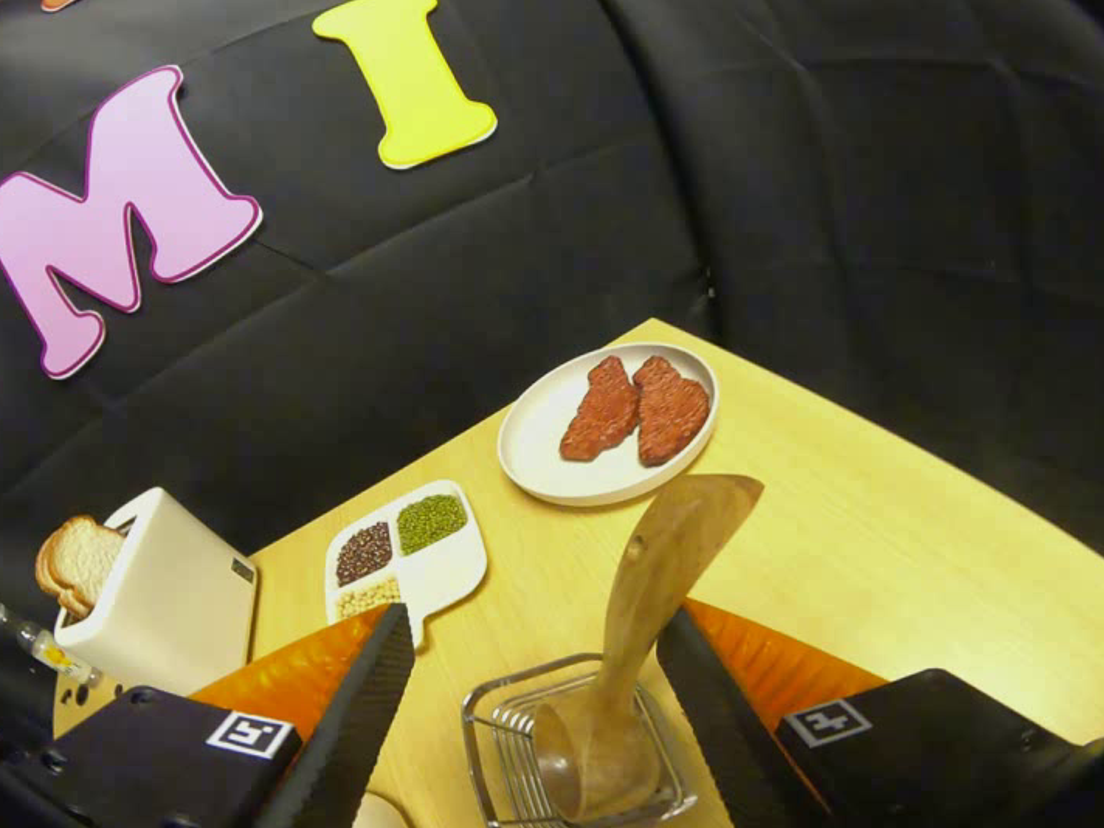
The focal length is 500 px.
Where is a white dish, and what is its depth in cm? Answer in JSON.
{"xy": [610, 479], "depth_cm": 39.3}
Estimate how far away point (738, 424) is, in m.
0.395
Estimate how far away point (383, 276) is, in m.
0.574
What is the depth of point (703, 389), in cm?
42.2
